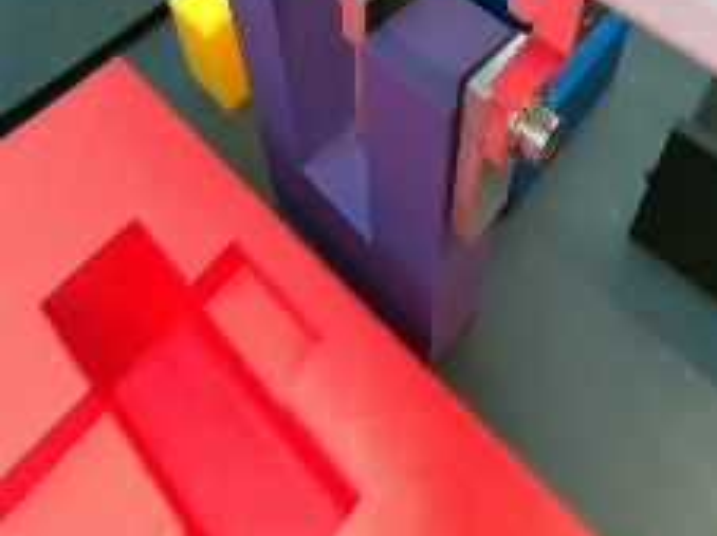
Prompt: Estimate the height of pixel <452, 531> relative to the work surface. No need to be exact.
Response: Around 0.05 m.

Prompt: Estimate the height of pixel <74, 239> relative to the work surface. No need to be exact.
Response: Around 0.05 m.

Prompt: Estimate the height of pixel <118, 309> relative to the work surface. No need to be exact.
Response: Around 0.03 m.

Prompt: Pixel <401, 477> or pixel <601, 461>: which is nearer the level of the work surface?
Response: Pixel <601, 461>.

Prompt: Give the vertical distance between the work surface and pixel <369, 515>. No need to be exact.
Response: Around 0.05 m.

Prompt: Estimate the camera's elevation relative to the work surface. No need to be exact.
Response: Around 0.18 m.

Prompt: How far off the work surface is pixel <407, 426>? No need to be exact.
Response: Around 0.05 m.

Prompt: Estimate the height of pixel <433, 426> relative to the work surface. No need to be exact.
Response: Around 0.05 m.

